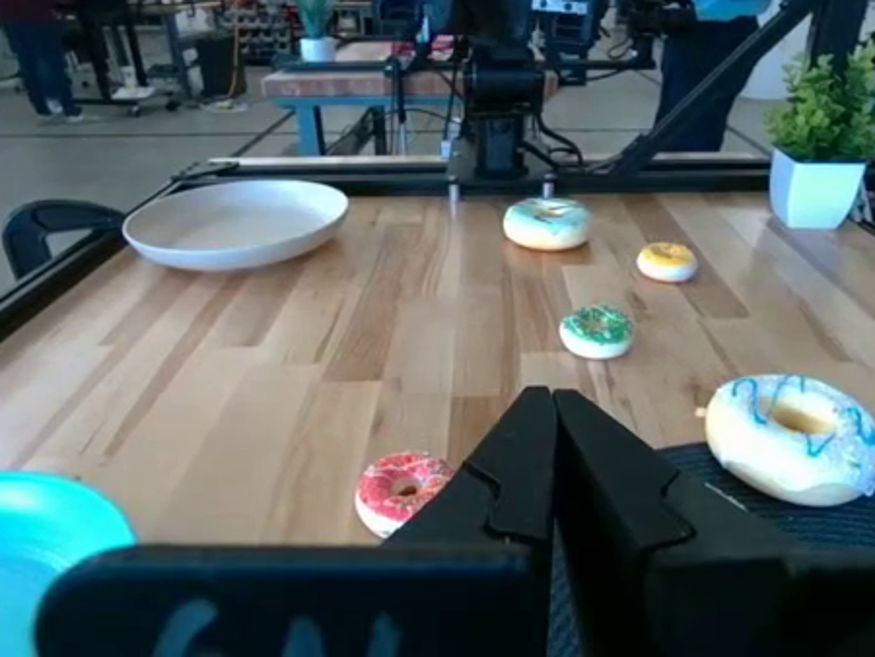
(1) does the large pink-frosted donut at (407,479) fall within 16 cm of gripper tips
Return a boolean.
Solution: False
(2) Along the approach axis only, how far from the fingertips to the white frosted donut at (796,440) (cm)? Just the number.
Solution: 15.7
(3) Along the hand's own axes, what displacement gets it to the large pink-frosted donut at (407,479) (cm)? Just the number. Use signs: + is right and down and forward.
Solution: [-5.6, 11.9, 15.4]
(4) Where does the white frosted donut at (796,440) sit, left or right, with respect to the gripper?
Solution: right
